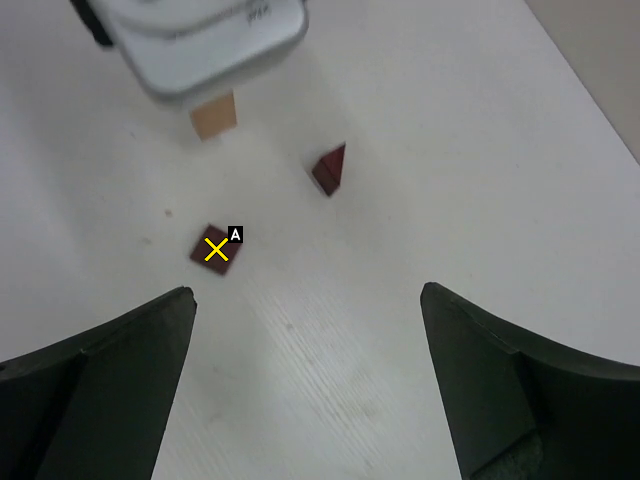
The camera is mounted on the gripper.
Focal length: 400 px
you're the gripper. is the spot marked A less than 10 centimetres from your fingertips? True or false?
False.
